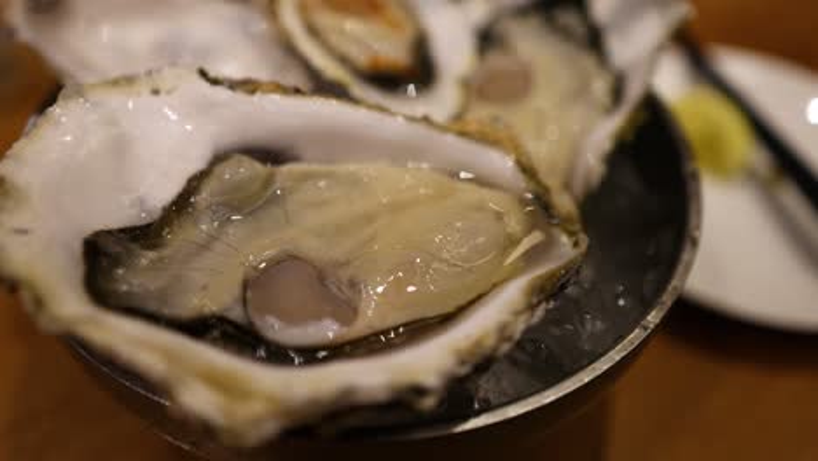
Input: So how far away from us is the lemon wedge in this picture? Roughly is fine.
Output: Roughly 49 centimeters
